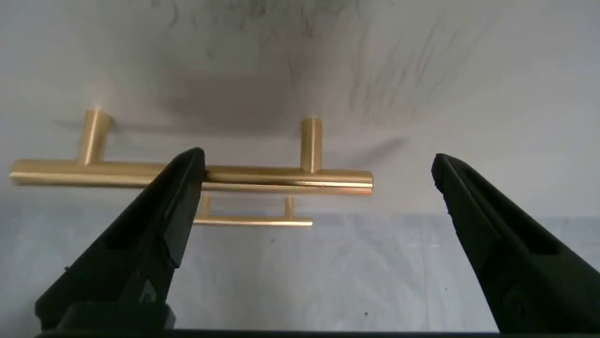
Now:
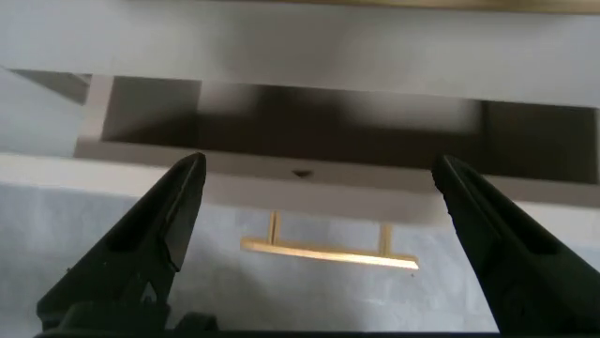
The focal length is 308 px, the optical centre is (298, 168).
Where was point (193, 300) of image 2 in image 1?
out of view
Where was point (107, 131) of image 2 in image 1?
out of view
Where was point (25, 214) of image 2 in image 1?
out of view
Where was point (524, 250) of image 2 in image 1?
on the gripper
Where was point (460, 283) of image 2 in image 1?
[424, 319]
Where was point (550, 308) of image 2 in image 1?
on the gripper
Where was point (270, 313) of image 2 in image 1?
out of view
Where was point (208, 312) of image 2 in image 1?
out of view
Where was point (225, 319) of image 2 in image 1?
out of view
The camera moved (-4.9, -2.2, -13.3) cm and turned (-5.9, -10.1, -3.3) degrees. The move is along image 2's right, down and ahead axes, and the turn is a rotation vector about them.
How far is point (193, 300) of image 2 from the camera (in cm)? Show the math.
Match in image 1: out of view, so can't triangulate
Estimated depth ≈ 65.1 cm
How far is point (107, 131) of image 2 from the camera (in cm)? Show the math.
Match in image 1: out of view, so can't triangulate
Estimated depth ≈ 24.2 cm
